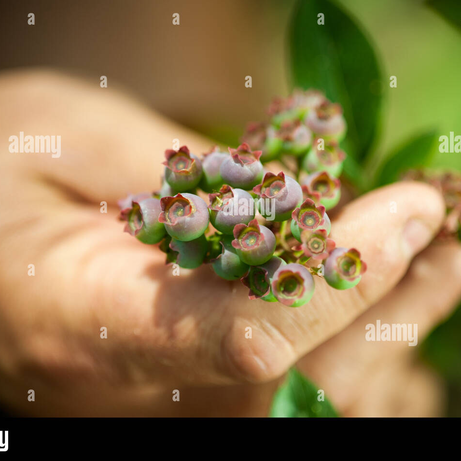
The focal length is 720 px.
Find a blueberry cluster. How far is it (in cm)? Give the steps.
Pixel: (256, 205)
Edges: (141, 241), (337, 178)
Apparent size = √((337 − 141)² + (241 − 178)²) = 206 px
Physical size ≈ 4.3 cm
Depth = focal length × physical size / apparent size = 720 × 4.3 / 206 = 15.0 cm
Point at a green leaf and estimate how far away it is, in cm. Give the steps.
Pixel: (300, 399)
Edges: (276, 392), (337, 414)
Apparent size = √((337 − 276)² + (414 − 392)²) = 65 px
Physical size ≈ 1.5 cm
Depth = focal length × physical size / apparent size = 720 × 1.5 / 65 = 16.6 cm
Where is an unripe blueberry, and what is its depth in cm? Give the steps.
Pixel: (184, 216)
Edges: (159, 203), (207, 228)
Apparent size = √((207 − 159)² + (228 − 203)²) = 54 px
Physical size ≈ 1.1 cm
Depth = focal length × physical size / apparent size = 720 × 1.1 / 54 = 14.7 cm
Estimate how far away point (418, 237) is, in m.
0.17
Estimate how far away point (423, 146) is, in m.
0.20
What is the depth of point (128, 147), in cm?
23.2
